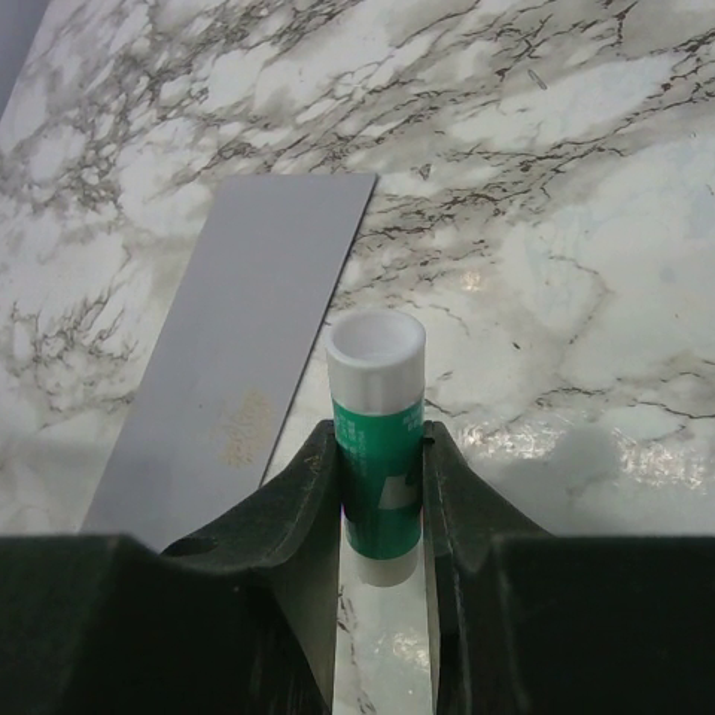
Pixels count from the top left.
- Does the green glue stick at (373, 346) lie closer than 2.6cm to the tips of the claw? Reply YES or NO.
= NO
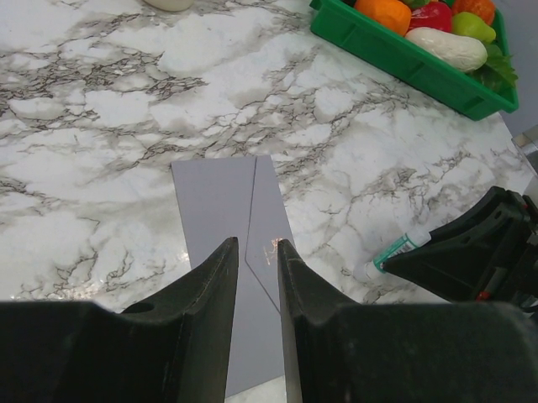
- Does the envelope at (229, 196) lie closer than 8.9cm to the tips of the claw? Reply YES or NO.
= NO
